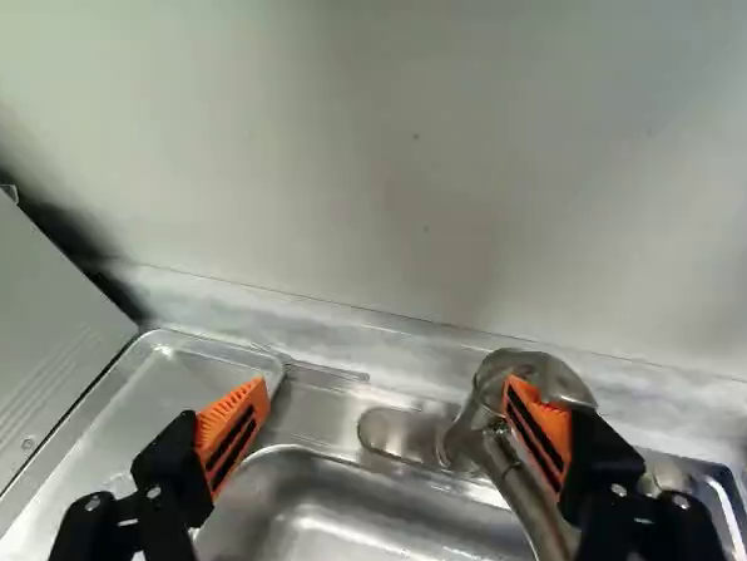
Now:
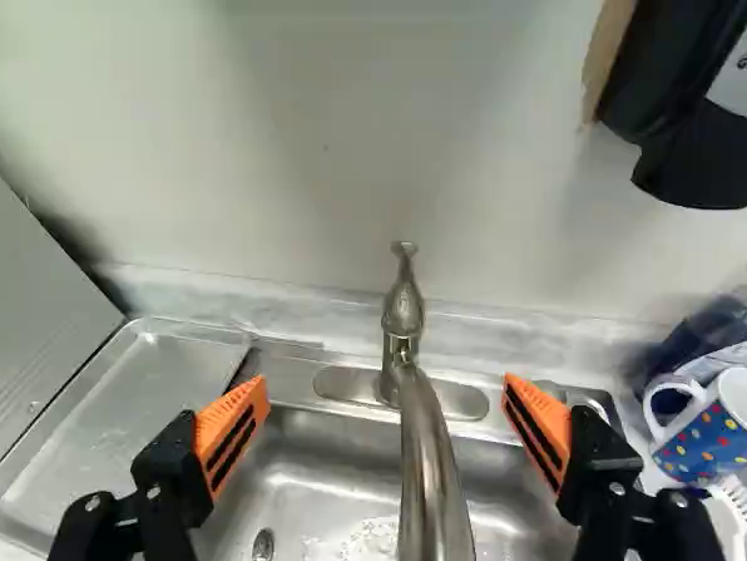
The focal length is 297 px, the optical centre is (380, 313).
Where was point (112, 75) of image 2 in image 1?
[112, 19]
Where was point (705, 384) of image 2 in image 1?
out of view
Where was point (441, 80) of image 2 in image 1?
[646, 37]
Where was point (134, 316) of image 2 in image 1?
[150, 326]
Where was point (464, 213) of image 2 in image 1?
[605, 241]
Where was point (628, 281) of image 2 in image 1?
out of view
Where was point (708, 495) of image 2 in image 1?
out of view
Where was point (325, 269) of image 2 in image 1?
[383, 291]
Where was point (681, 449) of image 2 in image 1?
out of view
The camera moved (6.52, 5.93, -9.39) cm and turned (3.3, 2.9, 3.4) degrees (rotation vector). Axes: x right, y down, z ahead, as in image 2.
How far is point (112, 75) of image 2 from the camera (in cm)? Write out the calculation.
Same point in image 1: (112, 19)
Lens distortion: too large to triangulate
Depth by eye ≈ 28.2 cm
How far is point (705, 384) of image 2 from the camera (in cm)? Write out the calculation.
Same point in image 1: out of view, so can't triangulate
Depth by eye ≈ 30.8 cm
